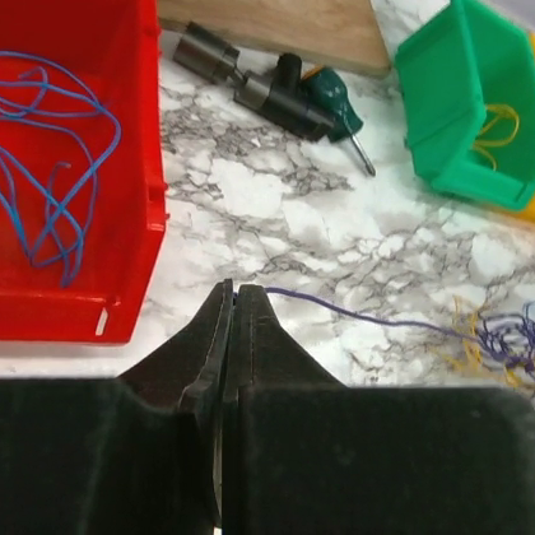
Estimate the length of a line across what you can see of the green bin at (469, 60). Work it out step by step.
Physical size ≈ 18.6 cm
Edges: (444, 9), (502, 207)
Apparent size = √((502 − 444)² + (207 − 9)²) = 206 px
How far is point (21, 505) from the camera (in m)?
0.03
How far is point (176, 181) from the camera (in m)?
0.32
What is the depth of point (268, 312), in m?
0.11
